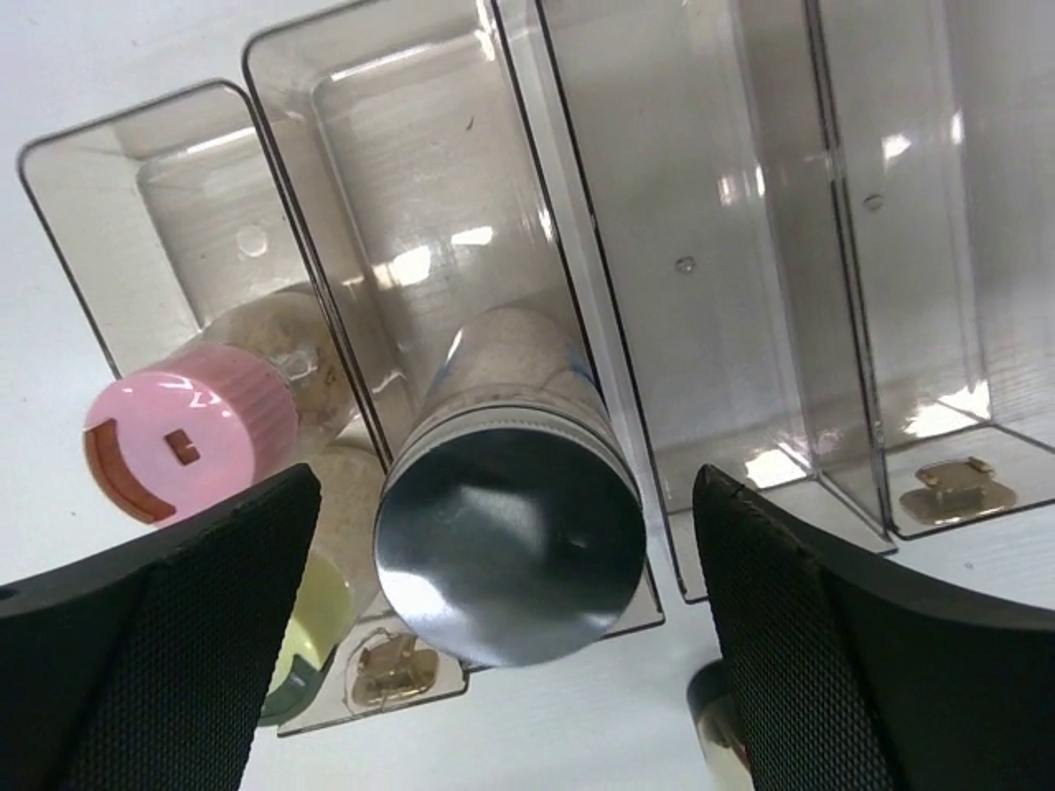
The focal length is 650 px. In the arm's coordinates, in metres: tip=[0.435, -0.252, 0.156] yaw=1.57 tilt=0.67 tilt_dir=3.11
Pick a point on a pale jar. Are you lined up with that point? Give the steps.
Pale jar: at (511, 536)
Spot straight below the gripper: (501, 473)
Error right in the picture: about 0.003 m
Error up in the picture: about -0.006 m
Picture right, in the arm's axes = (cos(yaw), sin(yaw)) = (cos(1.57), sin(1.57)) = (0.001, 1.000)
Picture up, in the arm's axes = (-sin(yaw), cos(yaw)) = (-1.000, 0.001)
Move = error right * picture right + error up * picture up = 0.003 * (0.001, 1.000) + (-0.006) * (-1.000, 0.001) = (0.006, 0.003) m
New position = tip + move = (0.435, -0.252) + (0.006, 0.003) = (0.441, -0.249) m
Distance to move = sqrt(0.006^2 + 0.003^2) = 0.007 m
Lined up (within 0.02 m)? 0.007 < 0.02, so yes
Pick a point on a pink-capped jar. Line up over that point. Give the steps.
Pink-capped jar: at (190, 445)
Spot straight below the gripper: (501, 473)
Error right in the picture: about -0.083 m
Error up in the picture: about 0.000 m
Picture right, in the arm's axes = (cos(yaw), sin(yaw)) = (cos(1.57), sin(1.57)) = (0.001, 1.000)
Picture up, in the arm's axes = (-sin(yaw), cos(yaw)) = (-1.000, 0.001)
Move = error right * picture right + error up * picture up = -0.083 * (0.001, 1.000) + 0.000 * (-1.000, 0.001) = (0.000, -0.083) m
New position = tip + move = (0.435, -0.252) + (0.000, -0.083) = (0.435, -0.335) m
Distance to move = sqrt(0.000^2 + (-0.083)^2) = 0.083 m
Lined up before the move (within 0.02 m)? 0.083 >= 0.02, so no
